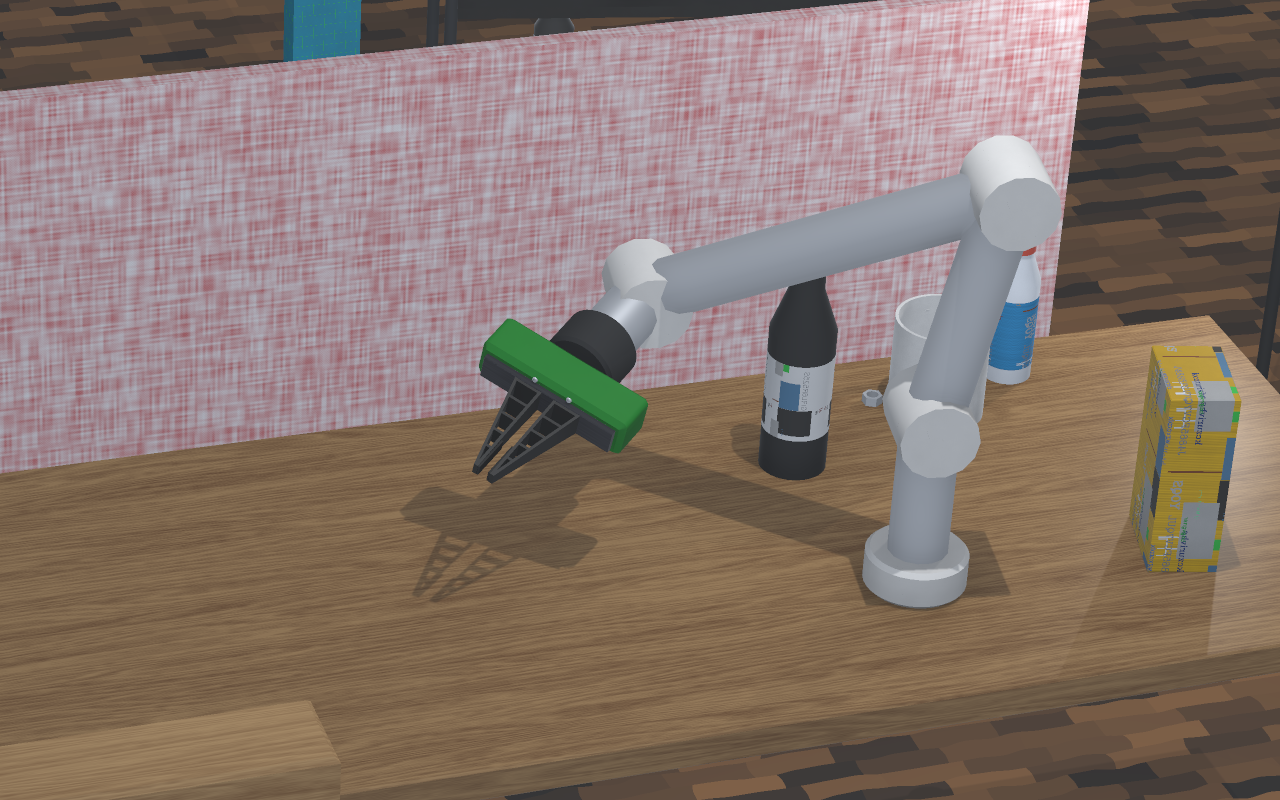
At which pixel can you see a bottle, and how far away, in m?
[798,383], 3.812 m

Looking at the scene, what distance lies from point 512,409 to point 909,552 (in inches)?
13.97

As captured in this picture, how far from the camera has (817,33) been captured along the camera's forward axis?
4.27m

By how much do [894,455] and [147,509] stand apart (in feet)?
2.19

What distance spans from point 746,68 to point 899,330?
44.6 cm

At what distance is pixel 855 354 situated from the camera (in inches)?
176.38

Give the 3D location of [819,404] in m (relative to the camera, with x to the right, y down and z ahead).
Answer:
(0.157, 0.004, 3.830)

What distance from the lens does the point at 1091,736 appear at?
473.9cm

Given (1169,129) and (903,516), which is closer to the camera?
(903,516)

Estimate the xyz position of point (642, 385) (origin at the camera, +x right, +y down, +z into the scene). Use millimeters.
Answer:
(3, -15, 4410)

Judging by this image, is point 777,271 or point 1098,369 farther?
point 1098,369

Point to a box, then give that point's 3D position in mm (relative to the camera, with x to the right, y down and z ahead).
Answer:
(1184, 458), at (460, 49, 3710)

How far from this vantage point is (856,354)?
4480mm

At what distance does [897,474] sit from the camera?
3.67 meters

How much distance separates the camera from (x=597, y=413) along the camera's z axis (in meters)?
3.65

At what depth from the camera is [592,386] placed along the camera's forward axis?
144.26 inches

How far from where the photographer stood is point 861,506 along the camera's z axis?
12.573 ft

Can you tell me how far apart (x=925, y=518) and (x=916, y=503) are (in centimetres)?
1.6

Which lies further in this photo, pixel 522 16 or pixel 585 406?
pixel 522 16
